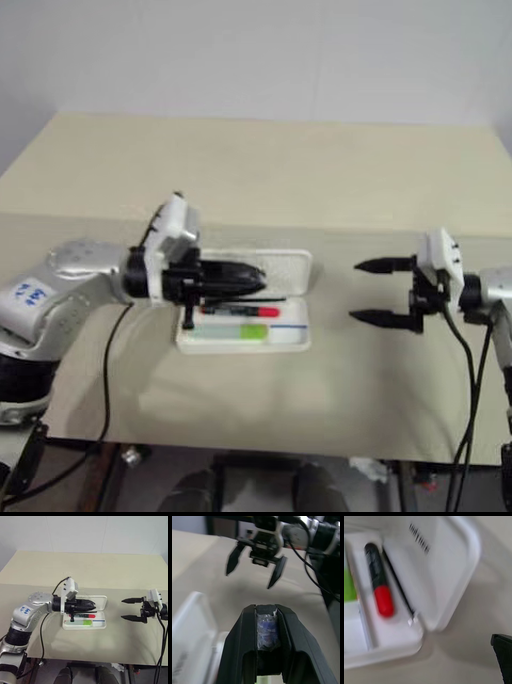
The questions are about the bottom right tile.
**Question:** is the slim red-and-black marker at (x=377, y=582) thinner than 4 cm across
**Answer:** yep

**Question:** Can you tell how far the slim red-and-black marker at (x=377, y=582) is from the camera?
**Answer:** The slim red-and-black marker at (x=377, y=582) sits about 250 mm away.

